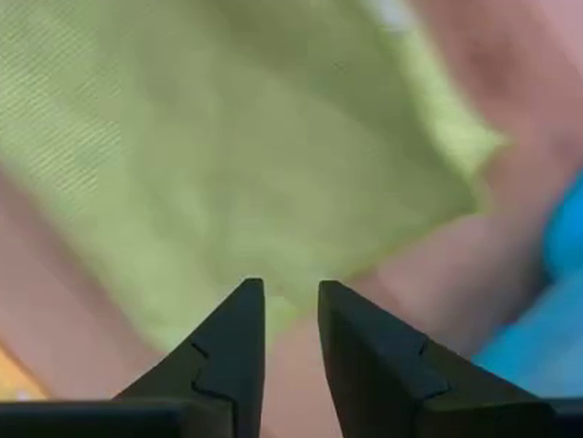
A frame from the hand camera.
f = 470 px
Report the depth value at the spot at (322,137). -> 17 cm, roughly.
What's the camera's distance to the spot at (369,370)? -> 8 cm, roughly.
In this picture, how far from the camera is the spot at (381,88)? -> It's 17 cm away.
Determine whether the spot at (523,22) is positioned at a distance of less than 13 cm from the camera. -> Nope.
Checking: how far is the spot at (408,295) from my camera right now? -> Roughly 19 cm from the viewpoint.
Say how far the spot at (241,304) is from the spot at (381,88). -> They're about 11 cm apart.
